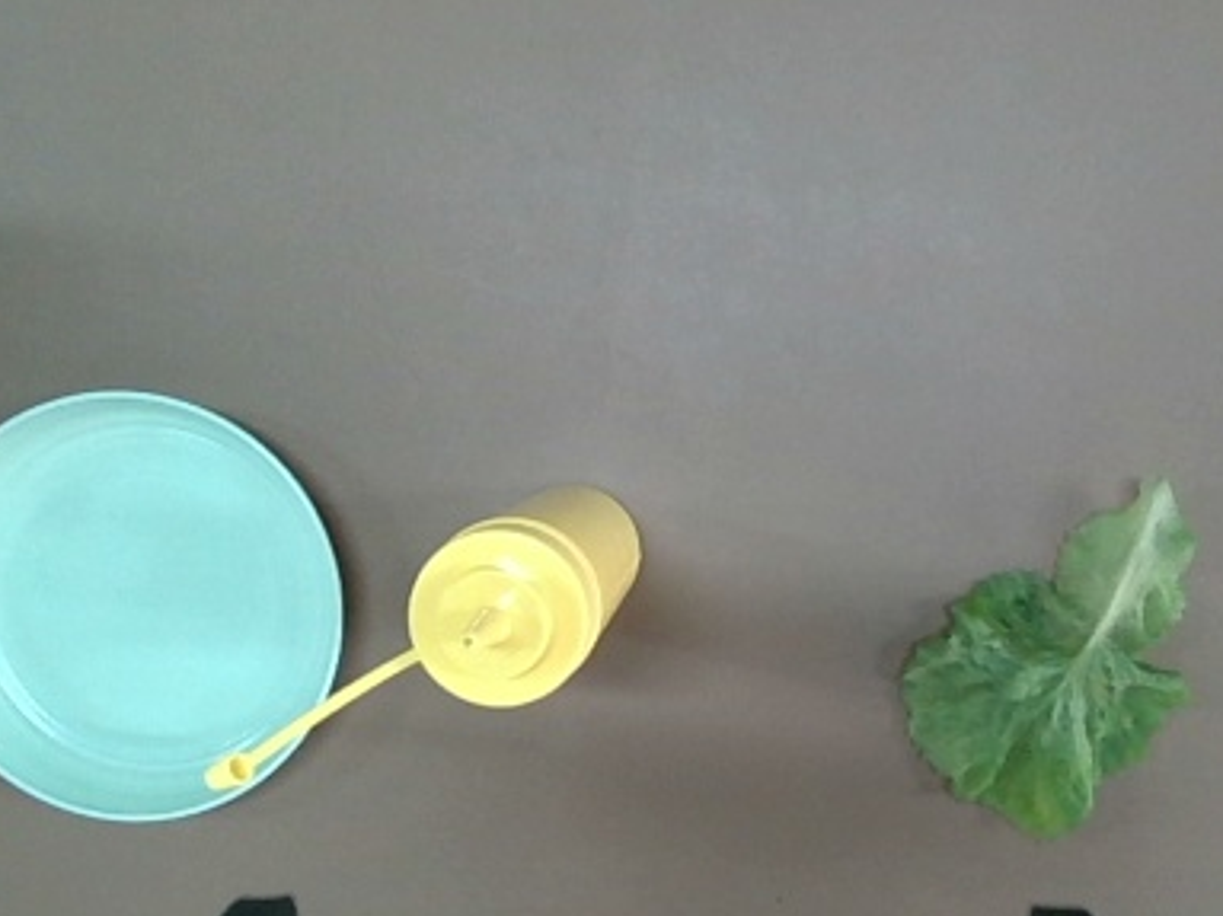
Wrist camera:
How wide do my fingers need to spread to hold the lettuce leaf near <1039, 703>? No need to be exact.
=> 11 centimeters
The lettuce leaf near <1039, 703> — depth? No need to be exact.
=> 57 centimeters
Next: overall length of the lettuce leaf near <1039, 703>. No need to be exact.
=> 16 centimeters
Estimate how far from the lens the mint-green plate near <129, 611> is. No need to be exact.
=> 58 centimeters
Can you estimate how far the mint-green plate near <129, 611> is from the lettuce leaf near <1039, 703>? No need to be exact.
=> 43 centimeters
